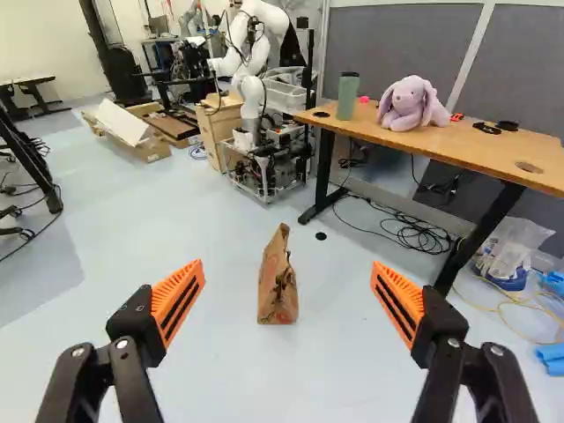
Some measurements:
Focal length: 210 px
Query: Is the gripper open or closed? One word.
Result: Open
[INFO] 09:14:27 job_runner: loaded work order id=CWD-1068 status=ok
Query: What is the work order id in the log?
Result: The work order id is CWD-1068.
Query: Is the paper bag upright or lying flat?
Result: The paper bag is standing upright.
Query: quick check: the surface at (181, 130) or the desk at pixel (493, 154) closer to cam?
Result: The desk at pixel (493, 154)
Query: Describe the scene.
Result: A gripper with two orange fingers faces a brown paper bag standing on a pale floor in a workshop or lab. To the right is a wooden-topped desk with a purple plush bunny and a green tumbler on it, and loose cables lie beneath. A white robot arm, cardboard and other equipment are in the background.
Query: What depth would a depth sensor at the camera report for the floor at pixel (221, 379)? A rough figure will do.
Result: Approx. 0.8 metres
